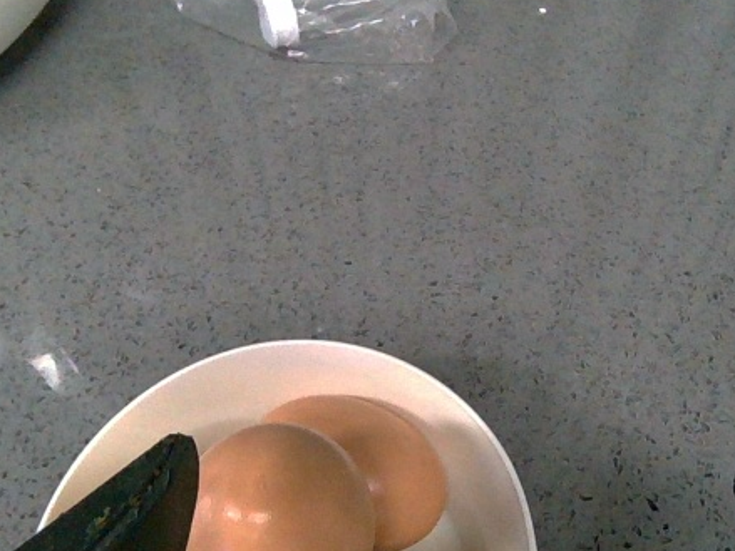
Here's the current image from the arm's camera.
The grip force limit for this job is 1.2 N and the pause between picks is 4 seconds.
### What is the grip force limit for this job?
1.2 N

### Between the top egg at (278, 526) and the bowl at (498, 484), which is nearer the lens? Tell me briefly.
The top egg, I think.

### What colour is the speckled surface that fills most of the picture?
The speckled surface is grey.

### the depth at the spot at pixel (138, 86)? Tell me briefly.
That's 365mm.

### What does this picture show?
It shows two eggs in a round dish on a speckled countertop, with a dark gripper tip reaching in from the lower left.

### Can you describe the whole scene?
A round white dish holding two brown eggs sits at the bottom of the view on a grey speckled surface, with a dark gripper tip beside the eggs. A clear plastic item with a white part lies at the top, and the edge of another pale object shows in the top left corner. The rest of the surface is mostly empty.

